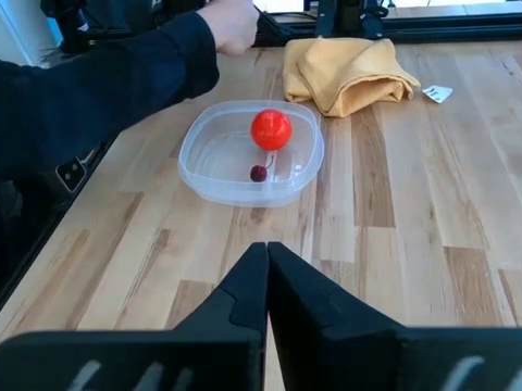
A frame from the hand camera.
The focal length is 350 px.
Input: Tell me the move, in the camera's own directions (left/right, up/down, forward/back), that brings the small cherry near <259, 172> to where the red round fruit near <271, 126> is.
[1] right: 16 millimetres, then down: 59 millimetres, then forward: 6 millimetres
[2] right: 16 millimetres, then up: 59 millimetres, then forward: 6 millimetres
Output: 2
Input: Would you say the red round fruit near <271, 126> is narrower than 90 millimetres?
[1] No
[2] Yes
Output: 2
